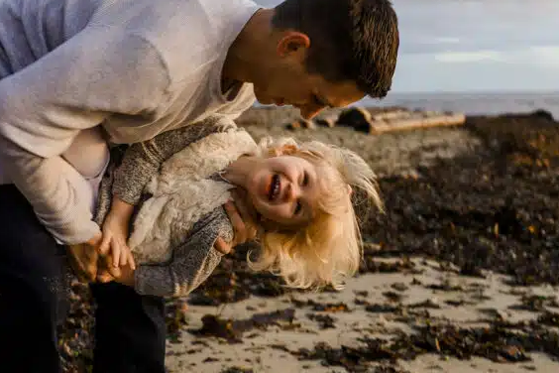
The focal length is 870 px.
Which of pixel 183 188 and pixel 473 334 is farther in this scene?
pixel 473 334

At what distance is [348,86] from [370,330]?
3.80 m

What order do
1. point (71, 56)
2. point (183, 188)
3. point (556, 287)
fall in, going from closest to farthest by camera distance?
point (71, 56) < point (183, 188) < point (556, 287)

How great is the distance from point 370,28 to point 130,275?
119cm

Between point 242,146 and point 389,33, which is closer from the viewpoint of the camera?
point 389,33

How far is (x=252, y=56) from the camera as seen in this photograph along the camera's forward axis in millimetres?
2779

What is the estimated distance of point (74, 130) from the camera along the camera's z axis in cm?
261

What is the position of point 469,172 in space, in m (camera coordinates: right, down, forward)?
(3.25, -0.24, 15.20)

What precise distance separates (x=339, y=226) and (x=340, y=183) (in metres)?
0.16

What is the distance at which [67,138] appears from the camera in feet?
8.58

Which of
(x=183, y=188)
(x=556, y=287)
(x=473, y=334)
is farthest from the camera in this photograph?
(x=556, y=287)

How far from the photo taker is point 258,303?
22.3 ft

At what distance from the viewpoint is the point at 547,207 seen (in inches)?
444

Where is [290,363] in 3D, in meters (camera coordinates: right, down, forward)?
(0.07, 1.13, 5.50)

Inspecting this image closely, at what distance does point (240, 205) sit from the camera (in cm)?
311

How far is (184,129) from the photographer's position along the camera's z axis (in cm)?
313

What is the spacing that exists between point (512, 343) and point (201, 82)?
4.29m

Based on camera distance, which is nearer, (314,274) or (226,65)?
(226,65)

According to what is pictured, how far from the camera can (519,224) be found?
983cm

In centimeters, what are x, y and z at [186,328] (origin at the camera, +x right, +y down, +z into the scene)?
(-65, 100, 602)

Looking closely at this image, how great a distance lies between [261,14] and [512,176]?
506 inches

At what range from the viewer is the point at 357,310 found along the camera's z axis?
6.75 metres

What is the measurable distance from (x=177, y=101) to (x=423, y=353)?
370cm
